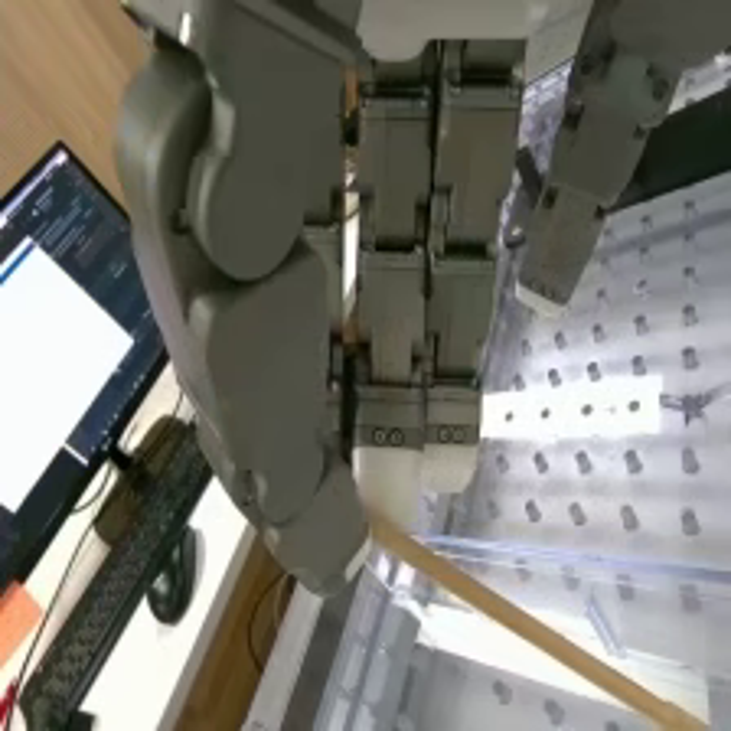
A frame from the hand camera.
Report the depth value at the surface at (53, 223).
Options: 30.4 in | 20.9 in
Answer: 30.4 in
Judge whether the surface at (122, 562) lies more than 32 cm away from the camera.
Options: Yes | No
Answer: Yes
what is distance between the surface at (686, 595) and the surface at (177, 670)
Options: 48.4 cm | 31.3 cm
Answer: 48.4 cm
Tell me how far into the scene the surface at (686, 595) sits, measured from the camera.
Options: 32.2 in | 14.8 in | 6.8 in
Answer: 6.8 in
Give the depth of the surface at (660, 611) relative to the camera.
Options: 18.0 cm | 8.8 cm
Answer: 18.0 cm
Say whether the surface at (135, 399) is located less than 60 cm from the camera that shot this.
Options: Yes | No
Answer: No
